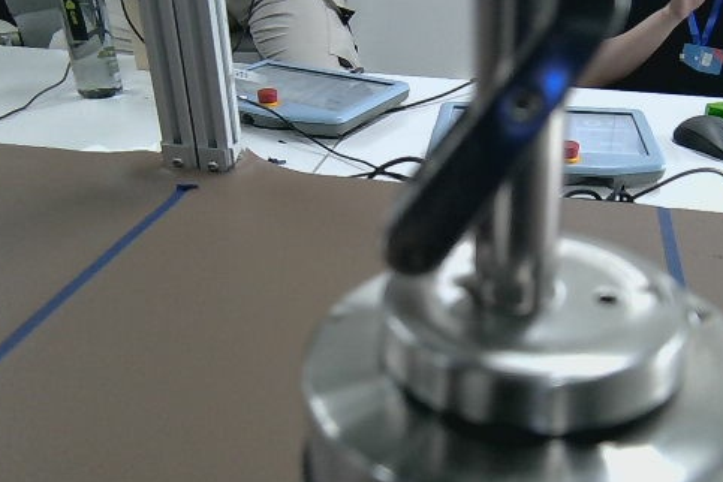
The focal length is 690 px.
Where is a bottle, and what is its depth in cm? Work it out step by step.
Position in the image: (95, 65)
Edges: (64, 20), (105, 11)
Size in pixels = sqrt((105 - 64)^2 + (20 - 11)^2) = 42 px
Physical size: about 6.1 cm
Depth = focal length * physical size / size in pixels = 690 * 6.1 / 42 = 100.2 cm
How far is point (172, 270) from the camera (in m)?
0.482
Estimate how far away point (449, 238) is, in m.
0.131
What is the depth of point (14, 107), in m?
1.075
